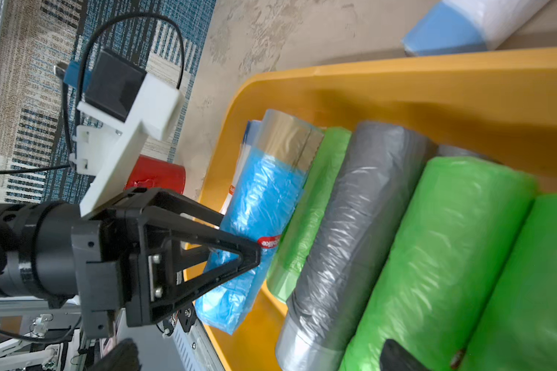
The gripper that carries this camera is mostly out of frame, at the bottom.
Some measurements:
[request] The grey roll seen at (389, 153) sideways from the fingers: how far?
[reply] Right 68 mm.
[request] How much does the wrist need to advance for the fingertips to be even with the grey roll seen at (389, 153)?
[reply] 66 mm.
